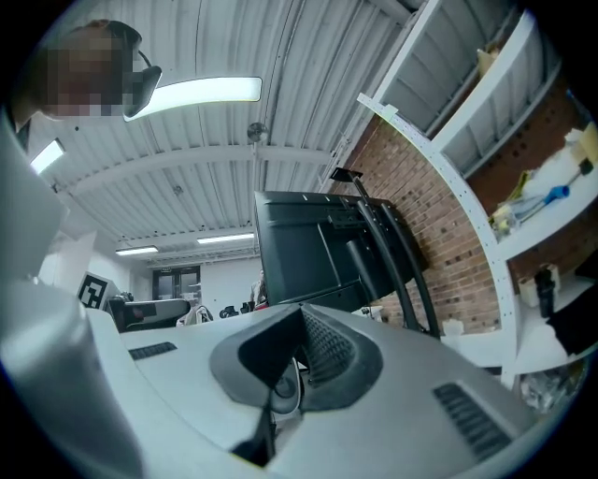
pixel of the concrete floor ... Concrete floor not visible.
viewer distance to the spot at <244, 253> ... 14 ft.
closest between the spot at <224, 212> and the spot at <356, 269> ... The spot at <356, 269>.
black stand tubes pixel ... <413, 268>
